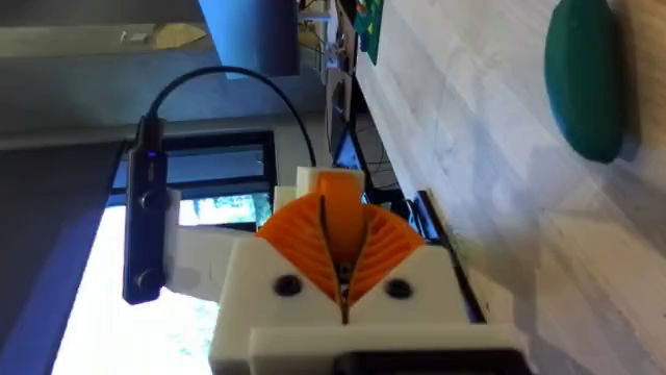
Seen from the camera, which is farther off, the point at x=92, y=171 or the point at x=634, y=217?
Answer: the point at x=92, y=171
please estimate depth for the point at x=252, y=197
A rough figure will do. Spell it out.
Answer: three hundred twenty-three centimetres
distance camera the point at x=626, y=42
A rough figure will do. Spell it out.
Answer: twenty centimetres
